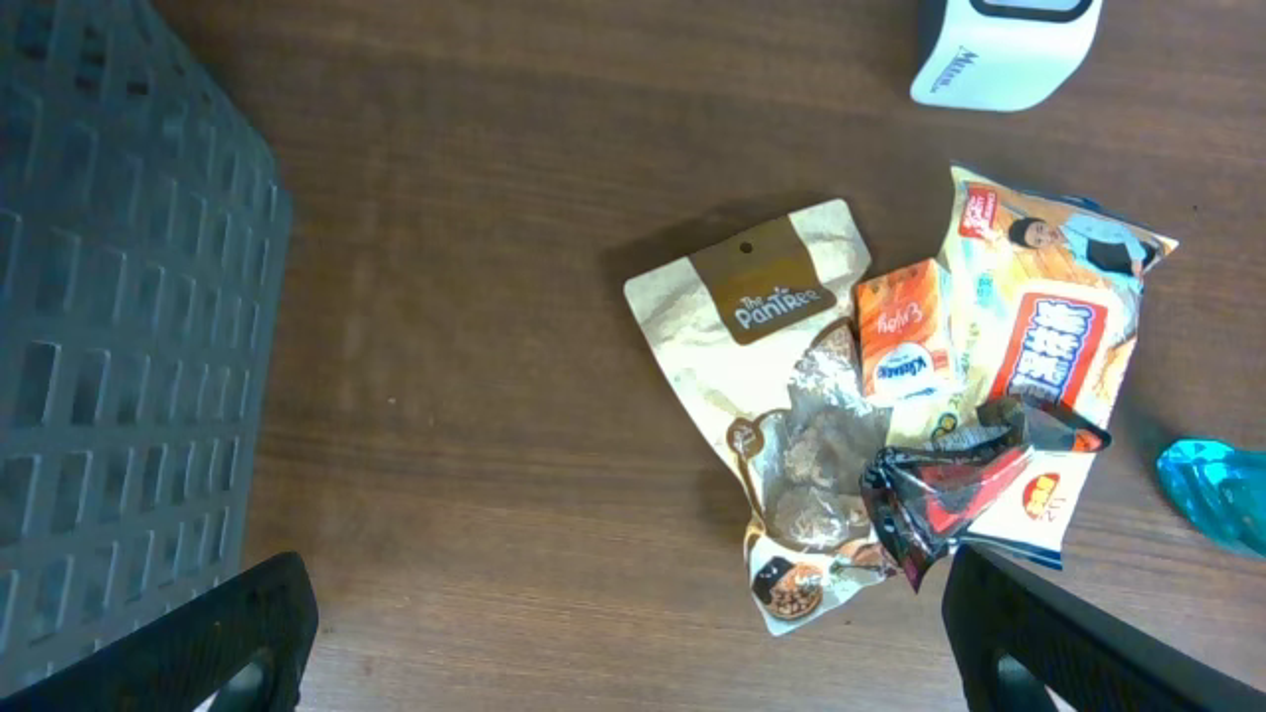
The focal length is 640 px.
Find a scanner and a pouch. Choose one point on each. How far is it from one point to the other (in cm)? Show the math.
Scanner: at (999, 48), depth ≈ 37.1 cm
Pouch: at (762, 339), depth ≈ 36.4 cm
Gap across the image ≈ 22.1 cm
Depth gap = 37.1 − 36.4 = 0.7 cm
Distance = √(gap across the image² + depth gap²) = √(22.1² + 0.7²) = 22.1 cm
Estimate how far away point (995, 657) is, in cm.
8.3
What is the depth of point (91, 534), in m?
0.243
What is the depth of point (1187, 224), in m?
0.425
